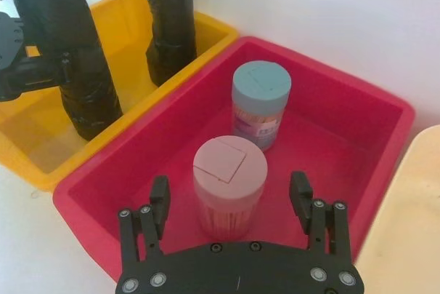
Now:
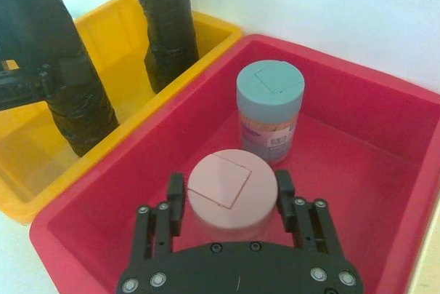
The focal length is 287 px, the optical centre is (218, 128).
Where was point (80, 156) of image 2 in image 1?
[85, 137]
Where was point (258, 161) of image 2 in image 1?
[253, 147]
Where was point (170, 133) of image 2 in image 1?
[171, 120]
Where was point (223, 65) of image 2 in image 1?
[220, 62]
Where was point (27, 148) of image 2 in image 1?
[33, 129]
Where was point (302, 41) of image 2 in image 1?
[290, 45]
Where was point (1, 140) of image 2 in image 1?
[7, 120]
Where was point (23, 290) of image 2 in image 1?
[34, 254]
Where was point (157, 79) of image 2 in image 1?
[158, 71]
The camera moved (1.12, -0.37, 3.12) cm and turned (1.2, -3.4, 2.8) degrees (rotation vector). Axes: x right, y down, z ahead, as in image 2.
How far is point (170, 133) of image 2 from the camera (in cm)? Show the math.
Match in image 1: (171, 120)
Lens distortion: small
Corrected for the turn = (171, 120) rotated by (-1.2, 3.4, -2.8) degrees = (188, 128)
Shift in x = 188 - 170 = 18 px
Pixels from centre = 188 - 218 = -30 px
Depth = (focal length * move right - pixels from centre * move ahead) / shift = (287 * 1.12 - (-30) * 3.12) / 18 = (321.44 - (-93.6)) / 18 = 415.04 / 18 = 23.1 cm
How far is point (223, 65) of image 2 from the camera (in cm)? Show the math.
Match in image 1: (220, 62)
Lens distortion: small
Corrected for the turn = (220, 62) rotated by (-1.2, 3.4, -2.8) degrees = (234, 68)
Shift in x = 234 - 223 = 11 px
Pixels from centre = 234 - 218 = 16 px
Depth = (focal length * move right - pixels from centre * move ahead) / shift = (287 * 1.12 - 16 * 3.12) / 11 = (321.44 - 49.92) / 11 = 271.52 / 11 = 24.7 cm
